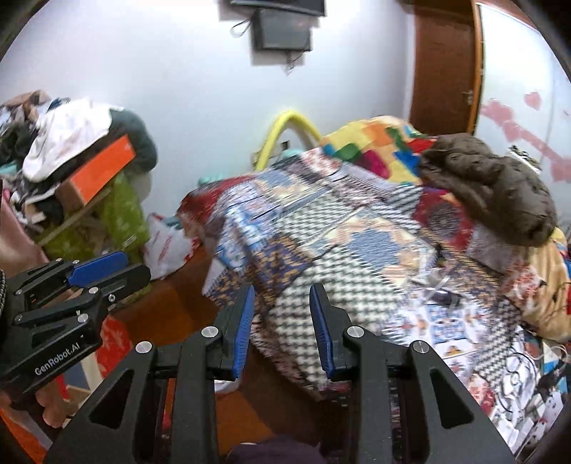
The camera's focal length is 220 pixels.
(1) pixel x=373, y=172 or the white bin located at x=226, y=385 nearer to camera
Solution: the white bin located at x=226, y=385
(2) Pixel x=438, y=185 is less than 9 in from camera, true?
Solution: nope
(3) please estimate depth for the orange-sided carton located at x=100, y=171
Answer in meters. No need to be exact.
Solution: 0.47 m
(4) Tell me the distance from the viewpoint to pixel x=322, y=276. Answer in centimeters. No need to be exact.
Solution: 42 cm
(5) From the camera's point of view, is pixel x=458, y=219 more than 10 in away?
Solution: yep
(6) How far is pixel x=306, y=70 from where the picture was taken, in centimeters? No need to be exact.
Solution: 121 cm
